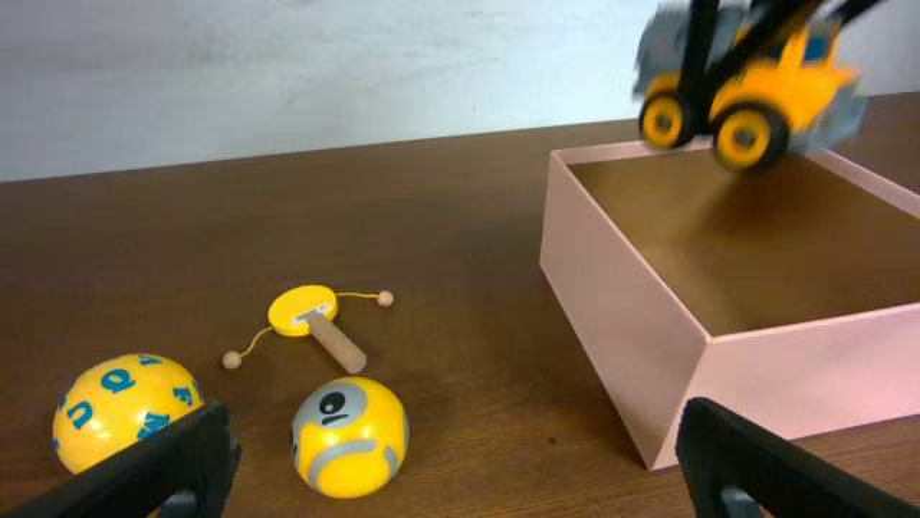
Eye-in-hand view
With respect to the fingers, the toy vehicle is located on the right.
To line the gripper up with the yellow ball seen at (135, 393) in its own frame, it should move 0.157 metres left and 0.084 metres down.
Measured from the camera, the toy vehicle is 0.216 metres away.
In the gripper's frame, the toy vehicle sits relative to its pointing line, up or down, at 0.052 metres up.
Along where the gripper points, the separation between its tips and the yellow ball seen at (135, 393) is 0.101 metres.
